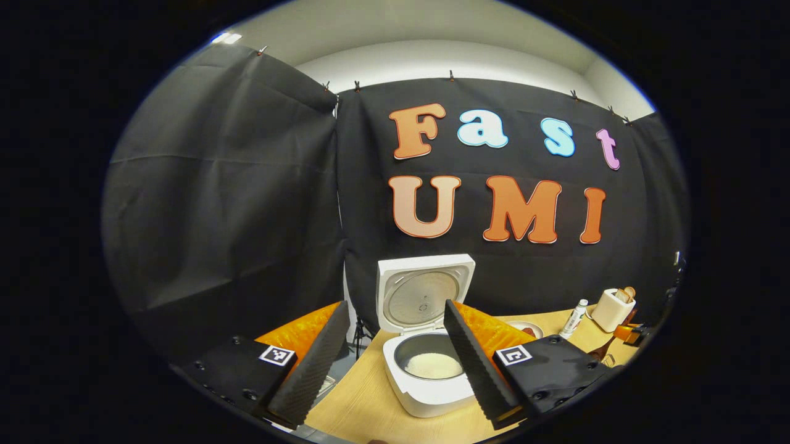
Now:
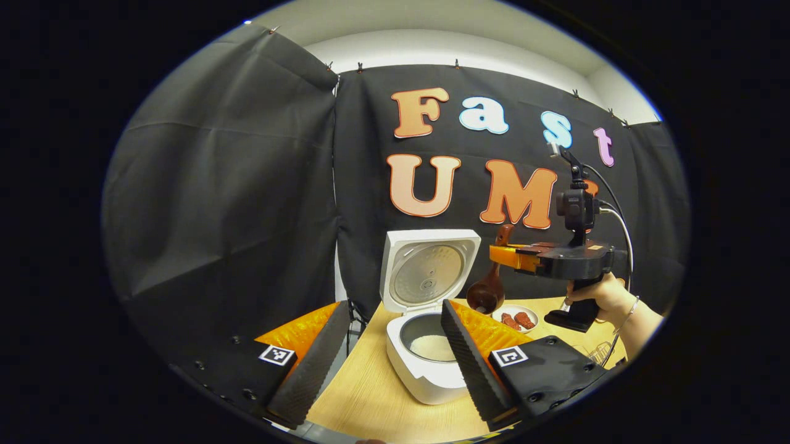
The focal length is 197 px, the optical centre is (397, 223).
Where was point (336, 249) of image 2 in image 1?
[344, 270]
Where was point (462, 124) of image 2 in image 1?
[461, 140]
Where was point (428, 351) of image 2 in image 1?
[422, 369]
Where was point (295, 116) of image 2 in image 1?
[296, 142]
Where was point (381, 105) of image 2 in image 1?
[380, 125]
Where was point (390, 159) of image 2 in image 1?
[391, 181]
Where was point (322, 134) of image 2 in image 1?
[324, 158]
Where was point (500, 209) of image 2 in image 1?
[504, 226]
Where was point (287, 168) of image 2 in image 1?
[291, 195]
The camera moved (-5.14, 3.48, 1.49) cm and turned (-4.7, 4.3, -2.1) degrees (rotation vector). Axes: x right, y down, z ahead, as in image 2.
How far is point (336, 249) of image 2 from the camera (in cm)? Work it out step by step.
Match in image 1: (344, 270)
Lens distortion: too large to triangulate
Depth ≈ 100.0 cm
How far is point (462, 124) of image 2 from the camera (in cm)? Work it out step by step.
Match in image 1: (461, 140)
Lens distortion: too large to triangulate
Depth ≈ 75.4 cm
